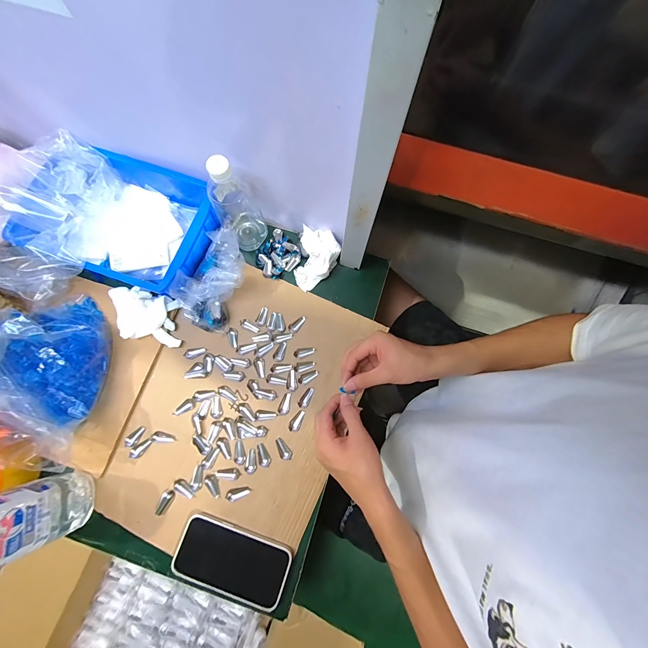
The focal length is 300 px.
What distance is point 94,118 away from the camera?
18.36 inches

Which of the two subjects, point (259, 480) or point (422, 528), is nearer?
point (422, 528)

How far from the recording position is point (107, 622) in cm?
62.1

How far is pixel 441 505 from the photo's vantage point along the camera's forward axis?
1.180ft

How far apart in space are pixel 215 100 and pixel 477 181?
347mm

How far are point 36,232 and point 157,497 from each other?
477 mm

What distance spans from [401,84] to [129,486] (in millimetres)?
622

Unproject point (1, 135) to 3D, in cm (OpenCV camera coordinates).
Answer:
(-60.4, -35.3, 56.1)

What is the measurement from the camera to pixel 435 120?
0.549m

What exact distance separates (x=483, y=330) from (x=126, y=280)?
37.03 inches

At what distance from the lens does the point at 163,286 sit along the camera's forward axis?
48.7 cm

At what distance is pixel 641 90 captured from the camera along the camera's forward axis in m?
0.403

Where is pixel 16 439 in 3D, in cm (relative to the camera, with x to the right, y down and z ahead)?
(-40.3, 15.1, 39.3)

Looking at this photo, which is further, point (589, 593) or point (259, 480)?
point (259, 480)

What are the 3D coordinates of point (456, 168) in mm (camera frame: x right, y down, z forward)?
(170, -199, 385)

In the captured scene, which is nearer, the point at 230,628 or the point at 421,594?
the point at 421,594

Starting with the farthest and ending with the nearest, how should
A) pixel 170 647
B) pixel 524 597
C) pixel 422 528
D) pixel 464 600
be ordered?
1. pixel 170 647
2. pixel 422 528
3. pixel 464 600
4. pixel 524 597

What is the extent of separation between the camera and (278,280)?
1.834 ft

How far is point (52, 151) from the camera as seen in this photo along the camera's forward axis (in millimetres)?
489

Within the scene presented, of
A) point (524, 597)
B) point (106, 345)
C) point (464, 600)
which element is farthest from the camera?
point (106, 345)

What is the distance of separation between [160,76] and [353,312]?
0.418m

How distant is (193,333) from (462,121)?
61.5 cm

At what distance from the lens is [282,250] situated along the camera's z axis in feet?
1.869
